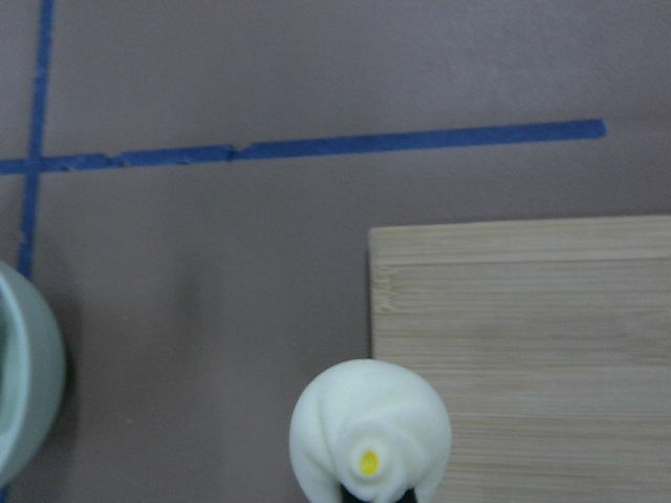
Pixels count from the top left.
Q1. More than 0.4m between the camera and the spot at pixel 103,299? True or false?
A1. false

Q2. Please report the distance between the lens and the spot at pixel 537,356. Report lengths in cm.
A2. 22.0cm

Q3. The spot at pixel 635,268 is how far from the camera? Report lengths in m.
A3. 0.220m

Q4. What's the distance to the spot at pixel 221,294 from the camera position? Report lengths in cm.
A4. 26.1cm

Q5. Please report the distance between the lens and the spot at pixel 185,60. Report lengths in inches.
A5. 11.4in

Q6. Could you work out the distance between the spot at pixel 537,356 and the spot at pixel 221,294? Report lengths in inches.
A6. 6.3in

